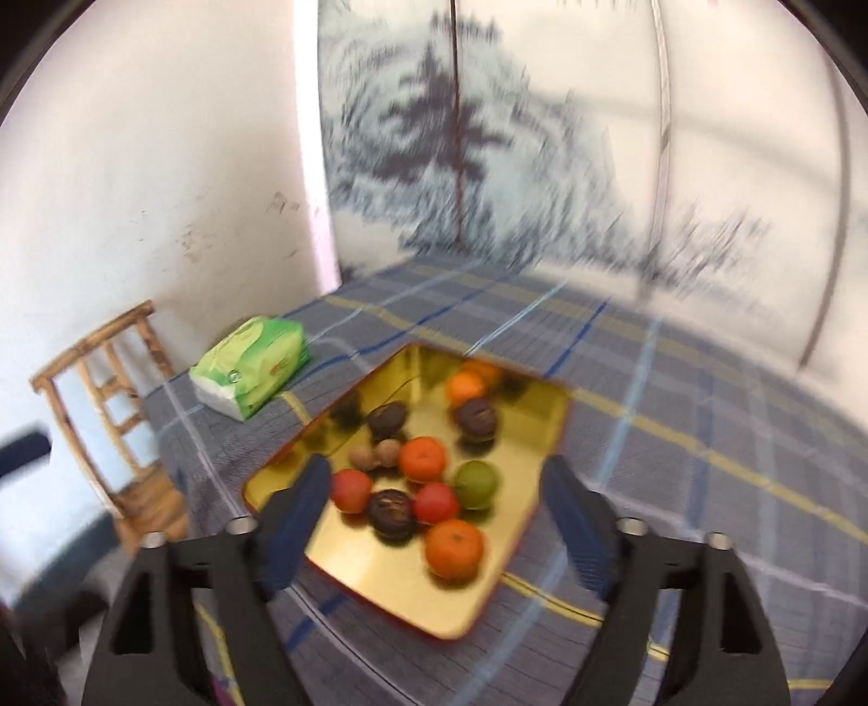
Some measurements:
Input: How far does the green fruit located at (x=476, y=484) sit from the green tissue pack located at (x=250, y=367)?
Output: 26.3 cm
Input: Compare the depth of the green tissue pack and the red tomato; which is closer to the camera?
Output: the red tomato
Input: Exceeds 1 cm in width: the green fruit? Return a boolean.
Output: true
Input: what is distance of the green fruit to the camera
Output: 22.8 cm
